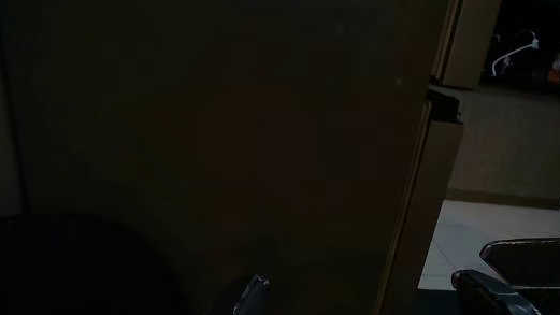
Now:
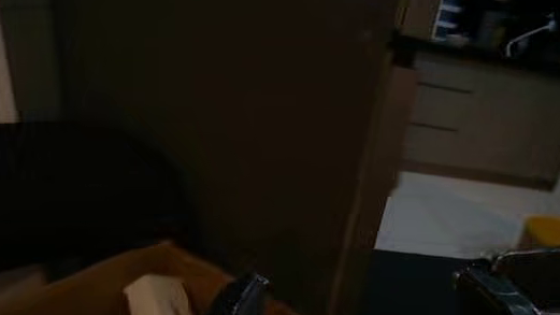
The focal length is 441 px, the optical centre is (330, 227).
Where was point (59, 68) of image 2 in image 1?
[12, 138]
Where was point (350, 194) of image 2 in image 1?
[378, 264]
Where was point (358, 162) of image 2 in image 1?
[387, 229]
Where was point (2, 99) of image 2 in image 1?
out of view
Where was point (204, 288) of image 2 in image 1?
out of view
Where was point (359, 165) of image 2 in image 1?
[388, 231]
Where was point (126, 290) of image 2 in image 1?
out of view
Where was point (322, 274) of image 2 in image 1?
out of view
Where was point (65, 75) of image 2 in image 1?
[20, 147]
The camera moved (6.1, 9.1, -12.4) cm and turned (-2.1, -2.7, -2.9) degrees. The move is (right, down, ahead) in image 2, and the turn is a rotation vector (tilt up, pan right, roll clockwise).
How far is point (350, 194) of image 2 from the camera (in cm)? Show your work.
Match in image 1: (378, 264)
Lens distortion: small
Without the rotation = (378, 264) rotated by (2.1, 2.7, 2.9) degrees = (397, 251)
Parallax in y = 251 − 194 = 57 px
Pixels from centre = 251 − 227 = 24 px
Depth = (focal length × move down − pixels from centre × move ahead) / parallax = (441 × 9.1 − 24 × (-12.4)) / 57 = (4013.1 − (-297.6)) / 57 = 4310.7 / 57 = 75.6 cm
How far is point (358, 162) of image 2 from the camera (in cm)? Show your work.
Match in image 1: (387, 229)
Lens distortion: small
Without the rotation = (387, 229) rotated by (2.1, 2.7, 2.9) degrees = (409, 216)
Parallax in y = 216 − 162 = 54 px
Pixels from centre = 216 − 227 = -11 px
Depth = (focal length × move down − pixels from centre × move ahead) / parallax = (441 × 9.1 − (-11) × (-12.4)) / 54 = (4013.1 − 136.4) / 54 = 3876.7 / 54 = 71.8 cm
